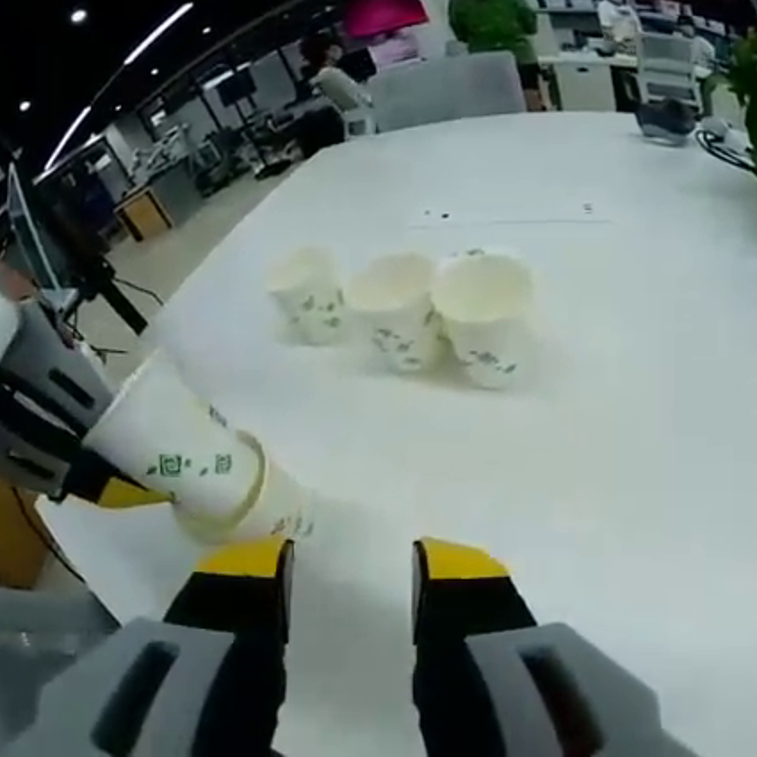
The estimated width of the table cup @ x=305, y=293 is 0.061 meters.
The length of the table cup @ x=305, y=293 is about 0.099 meters.
